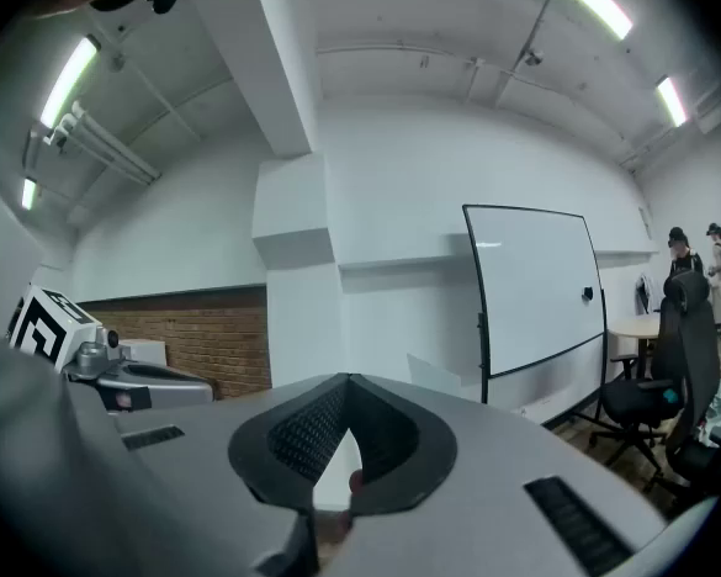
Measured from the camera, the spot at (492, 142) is 111.5 centimeters away.
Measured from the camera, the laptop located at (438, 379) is 49.7 centimeters away.
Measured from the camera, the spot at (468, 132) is 112.7 centimeters away.
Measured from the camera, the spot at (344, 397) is 10.4 centimeters away.
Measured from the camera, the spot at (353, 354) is 108.5 centimeters away.
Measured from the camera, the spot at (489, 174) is 106.7 centimeters away.
